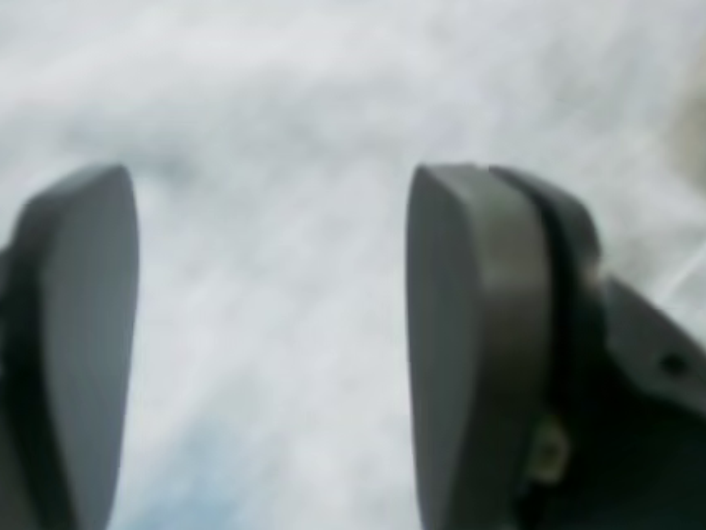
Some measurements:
As far as I can tell, pixel (649, 451) is 3.1 inches from the camera.
From the viewpoint of this photo, pixel (617, 38) is 8.1 inches away.
As the crow flies, pixel (397, 139) to pixel (649, 451) is 4.8 inches.
Pixel (680, 2) lies at roughly 8.3 inches from the camera.
The depth gap between pixel (525, 377) and the farther pixel (397, 139) is 4.2 inches.
The vector from pixel (525, 377) to pixel (617, 38) has a length of 5.6 inches.
The segment joining pixel (673, 461) and pixel (343, 193) has a length of 4.7 inches.
